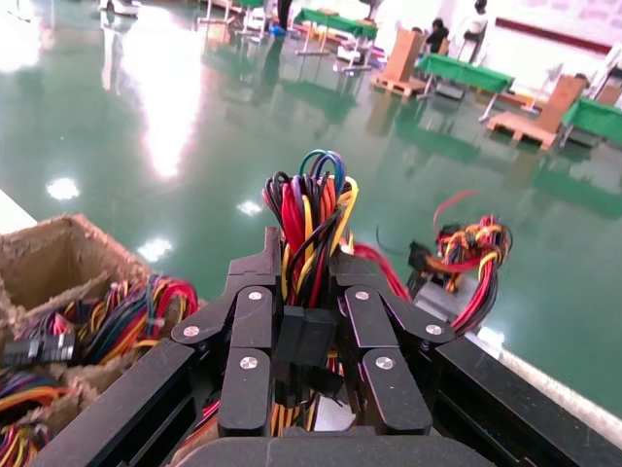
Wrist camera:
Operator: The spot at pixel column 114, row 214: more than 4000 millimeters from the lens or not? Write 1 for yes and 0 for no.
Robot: 0
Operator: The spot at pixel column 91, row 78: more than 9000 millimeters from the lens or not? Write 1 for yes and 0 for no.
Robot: 0
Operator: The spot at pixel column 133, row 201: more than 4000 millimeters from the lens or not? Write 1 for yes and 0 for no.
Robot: 0
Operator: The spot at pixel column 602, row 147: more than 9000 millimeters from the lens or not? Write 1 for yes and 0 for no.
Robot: 0
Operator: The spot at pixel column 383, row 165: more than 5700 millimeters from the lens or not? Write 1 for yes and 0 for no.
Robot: 0
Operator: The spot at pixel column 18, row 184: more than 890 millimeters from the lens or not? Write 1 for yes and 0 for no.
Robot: 1
